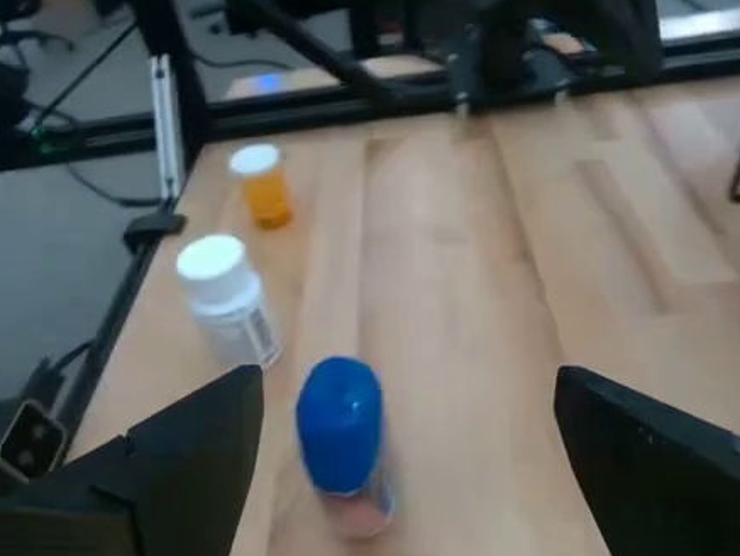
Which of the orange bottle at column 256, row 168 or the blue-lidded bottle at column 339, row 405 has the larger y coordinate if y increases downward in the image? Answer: The blue-lidded bottle.
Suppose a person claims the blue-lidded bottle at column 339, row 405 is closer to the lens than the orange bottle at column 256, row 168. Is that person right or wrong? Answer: Right.
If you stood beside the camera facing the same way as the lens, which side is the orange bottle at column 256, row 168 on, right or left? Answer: Left.
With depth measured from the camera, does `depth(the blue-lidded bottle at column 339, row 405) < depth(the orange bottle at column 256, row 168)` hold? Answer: Yes.
